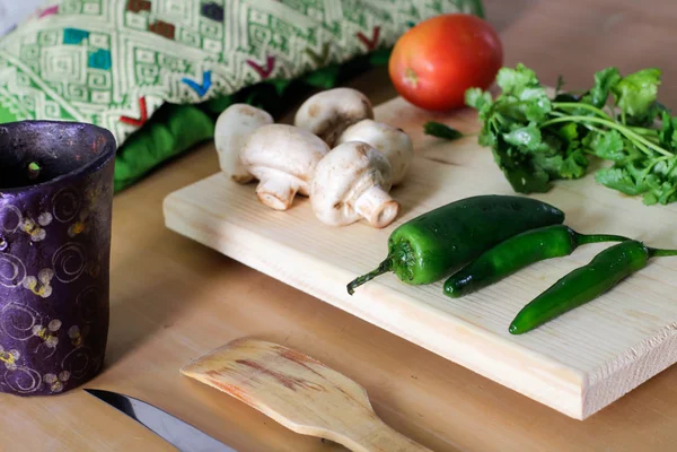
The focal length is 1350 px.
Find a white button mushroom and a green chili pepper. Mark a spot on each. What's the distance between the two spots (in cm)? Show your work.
White button mushroom: at (282, 162), depth ≈ 74.2 cm
Green chili pepper: at (456, 235), depth ≈ 67.8 cm
Offset in the image plane ≈ 9.8 cm
Depth offset = 74.2 - 67.8 = 6.4 cm
Total distance = √(offset in the image plane² + depth offset²) = √(9.8² + 6.4²) = 11.7 cm
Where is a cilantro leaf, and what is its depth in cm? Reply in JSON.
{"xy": [638, 93], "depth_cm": 79.0}
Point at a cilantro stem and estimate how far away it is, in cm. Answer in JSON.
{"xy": [613, 127], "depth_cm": 77.3}
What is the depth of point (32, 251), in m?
0.611
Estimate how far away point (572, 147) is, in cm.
78.7
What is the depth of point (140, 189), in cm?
84.5
